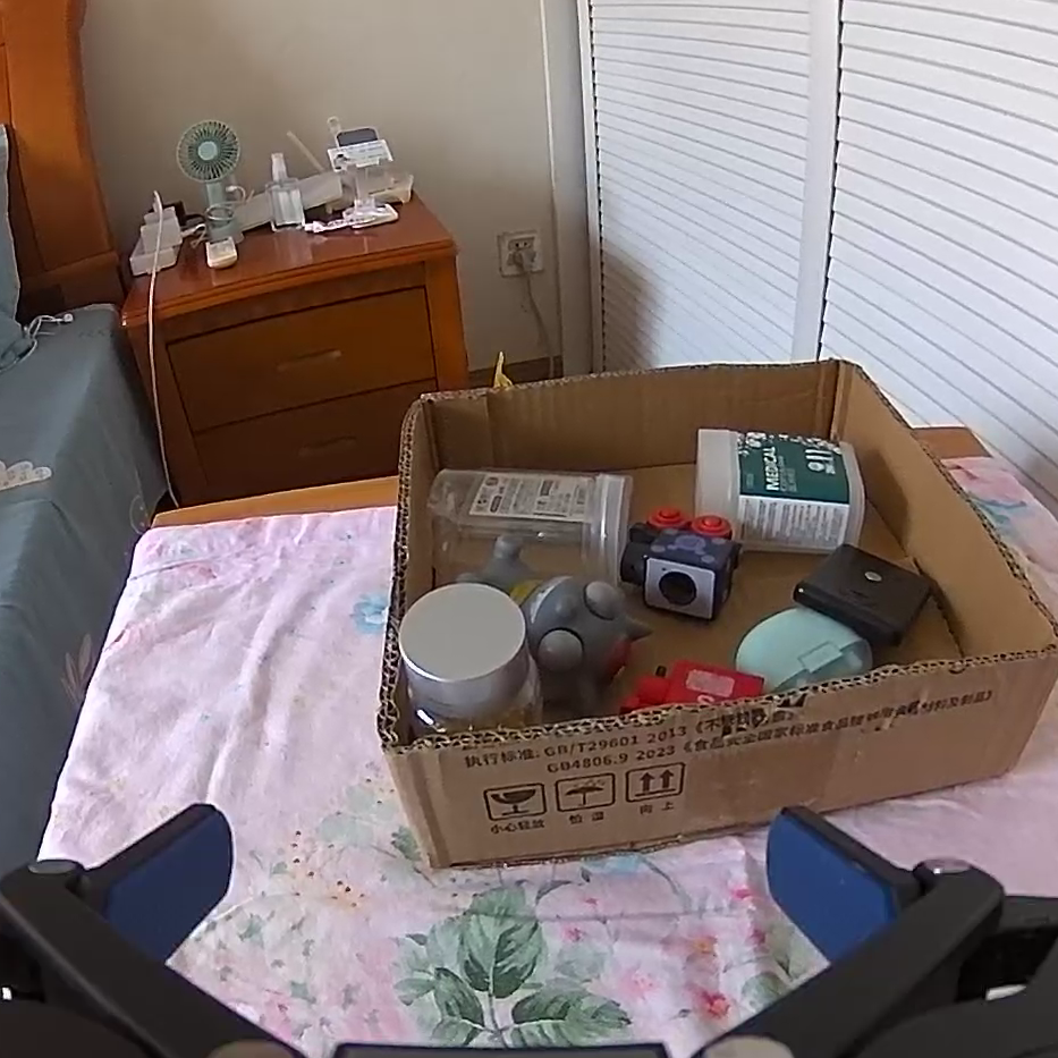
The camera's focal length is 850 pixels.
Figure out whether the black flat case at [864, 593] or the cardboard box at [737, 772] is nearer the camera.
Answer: cardboard box
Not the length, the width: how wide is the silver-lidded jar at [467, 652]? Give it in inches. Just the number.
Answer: 1.5
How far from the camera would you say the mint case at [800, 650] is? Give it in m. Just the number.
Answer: 0.329
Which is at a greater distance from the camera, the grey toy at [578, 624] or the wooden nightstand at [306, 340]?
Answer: wooden nightstand
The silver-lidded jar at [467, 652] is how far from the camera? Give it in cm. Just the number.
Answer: 25.6
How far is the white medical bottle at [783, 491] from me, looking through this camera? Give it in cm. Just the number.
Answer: 38.1
